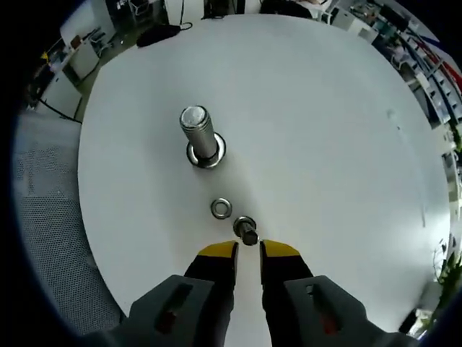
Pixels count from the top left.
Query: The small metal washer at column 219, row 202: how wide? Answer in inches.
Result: about 0.8 inches
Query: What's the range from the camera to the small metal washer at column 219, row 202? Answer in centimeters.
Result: about 13.9 centimeters
